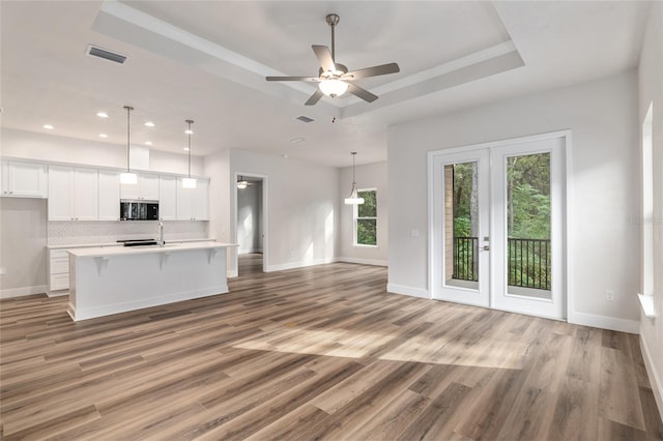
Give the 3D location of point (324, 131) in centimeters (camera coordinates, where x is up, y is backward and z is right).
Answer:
(168, -611, -13)

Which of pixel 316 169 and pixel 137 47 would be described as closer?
pixel 137 47

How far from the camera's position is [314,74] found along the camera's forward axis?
4375 mm

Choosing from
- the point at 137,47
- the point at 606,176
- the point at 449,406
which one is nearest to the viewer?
the point at 449,406

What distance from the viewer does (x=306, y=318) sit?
427 cm

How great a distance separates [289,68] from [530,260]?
406 centimetres

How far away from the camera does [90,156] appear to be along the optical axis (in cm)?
662

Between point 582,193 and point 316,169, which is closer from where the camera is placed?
point 582,193

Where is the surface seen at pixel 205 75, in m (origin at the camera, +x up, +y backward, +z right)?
(1.68, -3.73, -1.45)

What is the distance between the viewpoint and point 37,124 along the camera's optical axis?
5.54 metres

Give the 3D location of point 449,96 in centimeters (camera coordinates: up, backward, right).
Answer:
(166, -432, 157)

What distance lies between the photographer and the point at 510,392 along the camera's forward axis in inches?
94.6

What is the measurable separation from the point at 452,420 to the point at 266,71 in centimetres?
423

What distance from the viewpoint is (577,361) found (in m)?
2.90

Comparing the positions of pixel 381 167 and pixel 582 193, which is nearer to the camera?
pixel 582 193

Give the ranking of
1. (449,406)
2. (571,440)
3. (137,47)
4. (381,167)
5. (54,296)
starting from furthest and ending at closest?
(381,167) > (54,296) > (137,47) > (449,406) > (571,440)

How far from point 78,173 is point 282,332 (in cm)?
539

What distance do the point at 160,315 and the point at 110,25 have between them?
347cm

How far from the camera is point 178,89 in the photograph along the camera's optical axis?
409 cm

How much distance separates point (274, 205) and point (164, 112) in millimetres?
3823

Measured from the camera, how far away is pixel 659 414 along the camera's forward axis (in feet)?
6.95

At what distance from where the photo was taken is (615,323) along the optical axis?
364cm

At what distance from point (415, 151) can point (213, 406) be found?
14.8 ft
